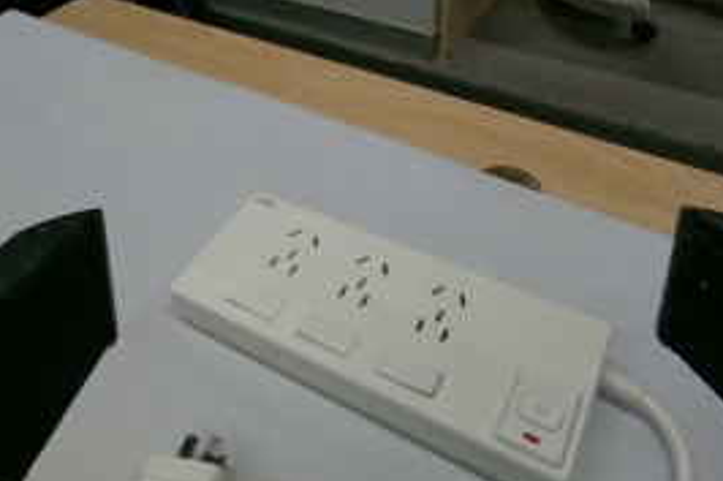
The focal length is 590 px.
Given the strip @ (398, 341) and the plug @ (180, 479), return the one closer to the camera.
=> The plug
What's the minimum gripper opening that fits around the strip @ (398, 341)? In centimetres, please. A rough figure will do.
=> Roughly 9 cm
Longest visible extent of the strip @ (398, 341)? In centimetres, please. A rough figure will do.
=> Roughly 21 cm
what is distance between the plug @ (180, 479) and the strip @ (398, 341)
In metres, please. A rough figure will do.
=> Roughly 0.11 m
